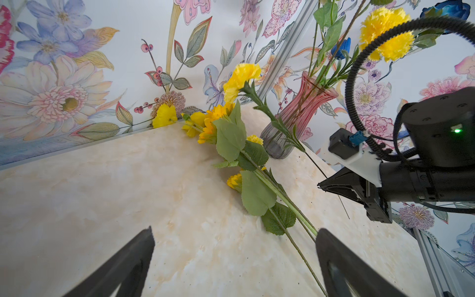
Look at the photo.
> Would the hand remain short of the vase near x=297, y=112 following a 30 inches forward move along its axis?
no
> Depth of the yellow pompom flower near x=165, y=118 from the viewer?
15.1 inches
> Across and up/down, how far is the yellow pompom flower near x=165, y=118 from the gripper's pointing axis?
6.3 inches to the left, 1.3 inches down
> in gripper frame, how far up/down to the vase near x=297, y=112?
1.4 inches down
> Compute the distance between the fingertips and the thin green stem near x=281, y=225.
9.7 inches
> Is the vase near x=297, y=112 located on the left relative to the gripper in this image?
no
